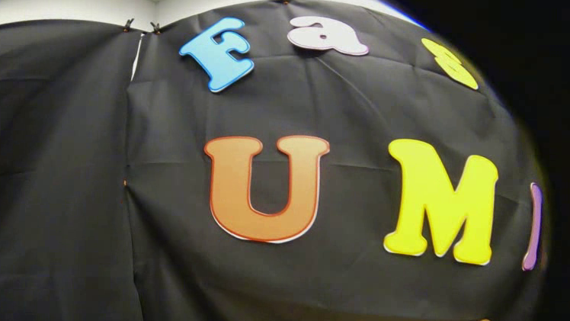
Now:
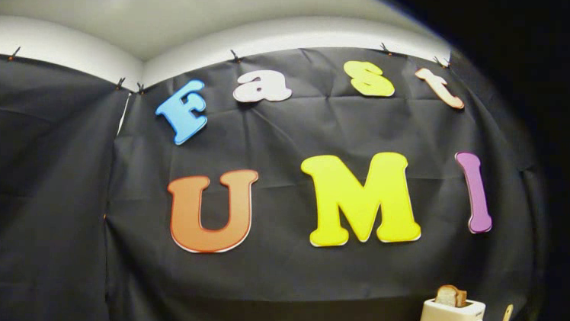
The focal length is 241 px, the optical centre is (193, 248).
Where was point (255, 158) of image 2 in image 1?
[325, 123]
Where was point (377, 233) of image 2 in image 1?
[454, 250]
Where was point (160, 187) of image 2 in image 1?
[194, 147]
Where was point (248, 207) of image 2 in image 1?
[315, 188]
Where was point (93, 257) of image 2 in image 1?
[116, 236]
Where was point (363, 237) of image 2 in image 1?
[440, 251]
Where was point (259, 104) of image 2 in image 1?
[326, 54]
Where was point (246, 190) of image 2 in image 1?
[313, 164]
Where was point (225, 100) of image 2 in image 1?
[276, 42]
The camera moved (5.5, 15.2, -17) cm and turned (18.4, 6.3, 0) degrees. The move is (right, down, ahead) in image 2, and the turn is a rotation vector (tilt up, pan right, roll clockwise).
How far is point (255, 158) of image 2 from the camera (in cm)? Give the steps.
Same point in image 1: (325, 123)
Lens distortion: too large to triangulate
Estimated depth ≈ 71.3 cm
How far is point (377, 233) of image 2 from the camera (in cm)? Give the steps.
Same point in image 1: (454, 250)
Lens distortion: too large to triangulate
Estimated depth ≈ 50.2 cm
